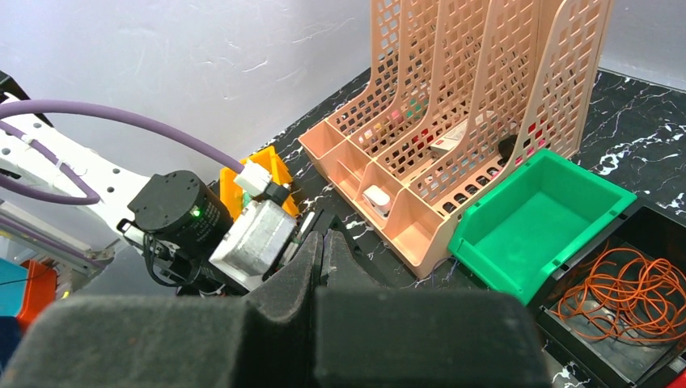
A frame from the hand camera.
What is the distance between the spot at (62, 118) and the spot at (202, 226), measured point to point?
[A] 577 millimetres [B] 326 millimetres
A

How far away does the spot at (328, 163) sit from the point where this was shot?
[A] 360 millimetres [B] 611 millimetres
B

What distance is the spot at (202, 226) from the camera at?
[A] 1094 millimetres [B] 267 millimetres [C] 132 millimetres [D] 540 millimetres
B

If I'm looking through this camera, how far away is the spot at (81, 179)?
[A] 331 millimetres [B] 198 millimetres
A

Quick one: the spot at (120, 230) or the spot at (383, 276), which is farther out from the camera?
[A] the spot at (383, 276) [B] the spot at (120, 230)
A

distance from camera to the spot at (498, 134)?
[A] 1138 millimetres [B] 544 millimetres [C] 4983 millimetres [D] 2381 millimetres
B

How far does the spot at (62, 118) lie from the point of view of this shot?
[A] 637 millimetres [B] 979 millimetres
A

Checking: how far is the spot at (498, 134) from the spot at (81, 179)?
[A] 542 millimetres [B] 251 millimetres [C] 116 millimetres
A

